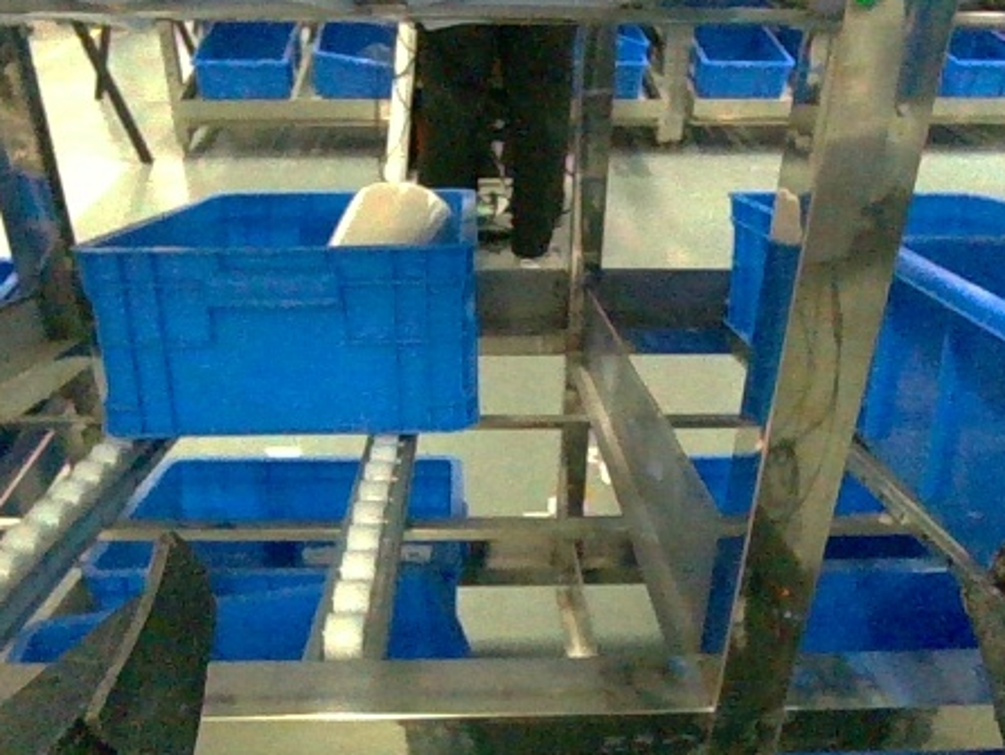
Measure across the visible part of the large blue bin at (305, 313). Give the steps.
Real size ≈ 30.6 cm
Endpoints: (96, 317), (475, 310)
Size in the image = √((475 - 96)² + (317 - 310)²) = 379 px
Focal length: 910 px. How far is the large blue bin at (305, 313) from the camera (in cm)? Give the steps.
Depth = focal length × real size / size in the image = 910 × 30.6 / 379 = 73.5 cm
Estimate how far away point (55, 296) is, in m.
1.10
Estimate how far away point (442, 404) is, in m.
0.77
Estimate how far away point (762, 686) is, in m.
0.46
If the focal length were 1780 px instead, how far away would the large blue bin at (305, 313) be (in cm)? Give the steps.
Depth = focal length × real size / size in the image = 1780 × 30.6 / 379 = 143.7 cm
